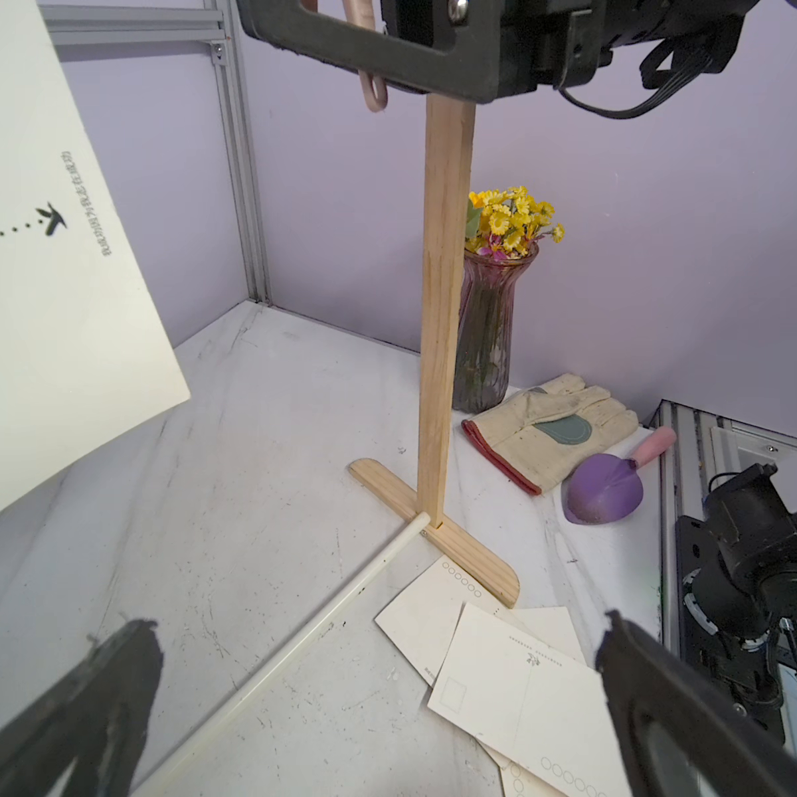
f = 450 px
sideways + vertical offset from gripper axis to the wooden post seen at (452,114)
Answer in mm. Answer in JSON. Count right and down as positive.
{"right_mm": 38, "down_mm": -105}
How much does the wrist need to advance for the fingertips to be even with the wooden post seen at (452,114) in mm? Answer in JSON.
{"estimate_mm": 236}
